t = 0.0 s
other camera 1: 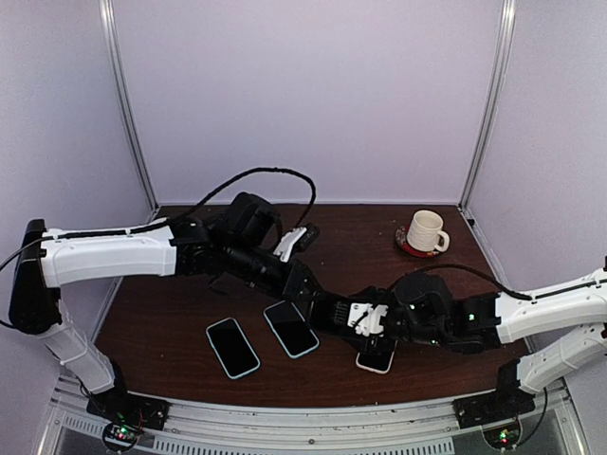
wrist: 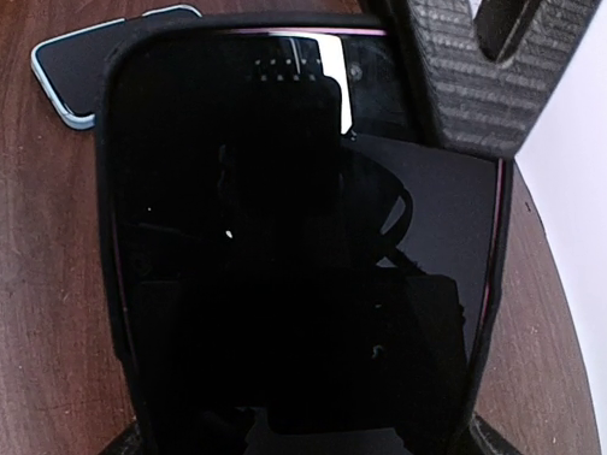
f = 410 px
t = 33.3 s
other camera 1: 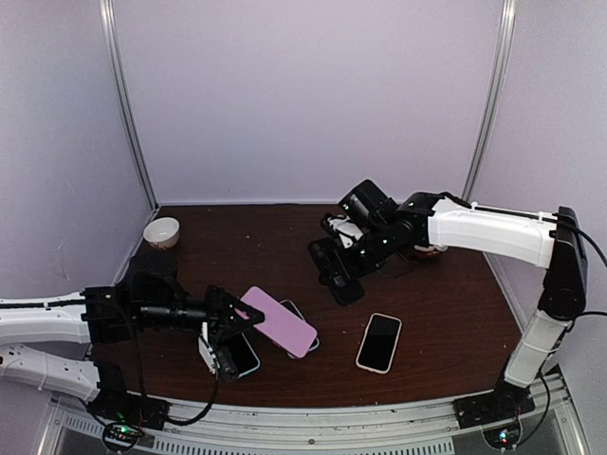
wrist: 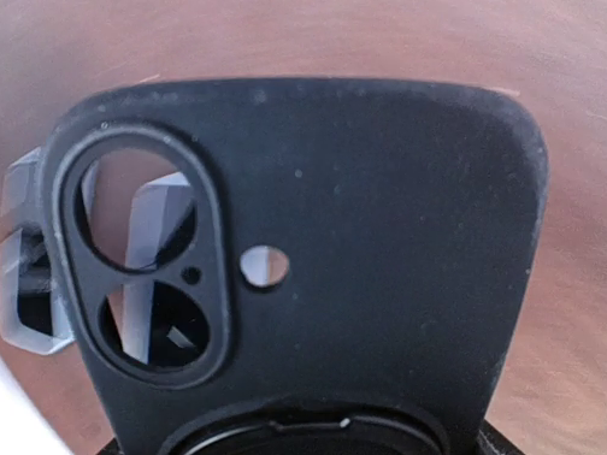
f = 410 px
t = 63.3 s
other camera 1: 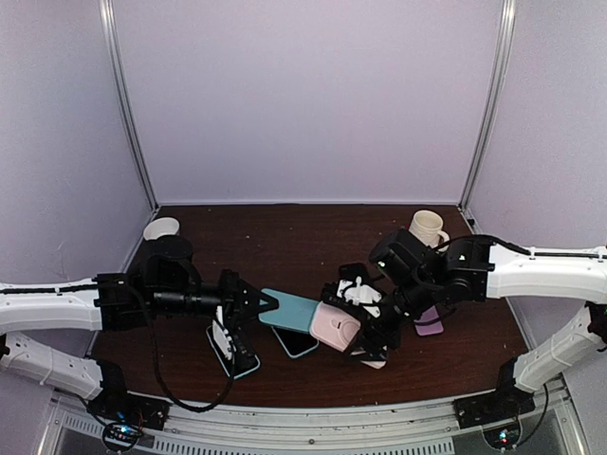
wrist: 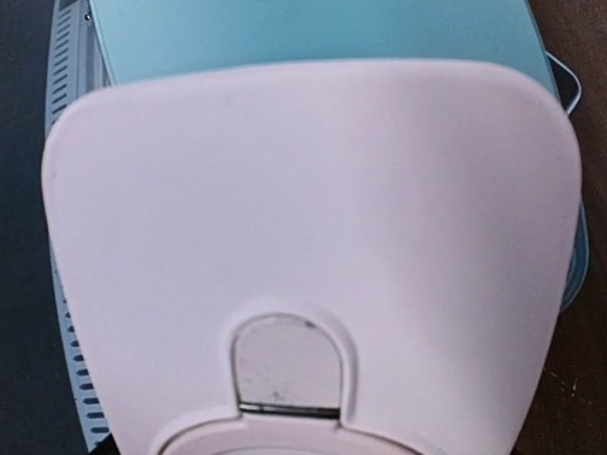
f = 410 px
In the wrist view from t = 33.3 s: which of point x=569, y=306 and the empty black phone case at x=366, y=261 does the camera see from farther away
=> Point x=569, y=306.
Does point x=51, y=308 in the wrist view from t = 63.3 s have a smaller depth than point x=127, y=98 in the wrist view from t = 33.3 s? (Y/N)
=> N.
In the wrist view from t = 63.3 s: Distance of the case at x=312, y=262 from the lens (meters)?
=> 0.049 m.
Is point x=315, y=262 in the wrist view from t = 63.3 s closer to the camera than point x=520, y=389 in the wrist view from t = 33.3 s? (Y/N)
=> Y.
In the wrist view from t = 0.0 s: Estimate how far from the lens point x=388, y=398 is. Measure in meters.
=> 0.077 m.
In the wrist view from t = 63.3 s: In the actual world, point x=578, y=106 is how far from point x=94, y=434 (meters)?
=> 0.410 m.
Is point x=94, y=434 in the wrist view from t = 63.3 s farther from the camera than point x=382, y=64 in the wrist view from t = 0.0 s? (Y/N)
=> Y.
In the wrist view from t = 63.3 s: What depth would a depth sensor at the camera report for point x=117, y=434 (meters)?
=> 0.061 m.
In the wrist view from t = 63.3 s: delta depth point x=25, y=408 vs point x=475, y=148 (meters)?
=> 0.215 m.
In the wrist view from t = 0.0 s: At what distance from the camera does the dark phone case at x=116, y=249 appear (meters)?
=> 0.066 m.
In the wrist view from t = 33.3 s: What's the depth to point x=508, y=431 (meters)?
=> 0.204 m.
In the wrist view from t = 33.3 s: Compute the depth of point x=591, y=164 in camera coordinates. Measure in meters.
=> 0.207 m.
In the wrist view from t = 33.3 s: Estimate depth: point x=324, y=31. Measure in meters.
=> 0.248 m.
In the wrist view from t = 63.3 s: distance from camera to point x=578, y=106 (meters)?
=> 0.224 m.
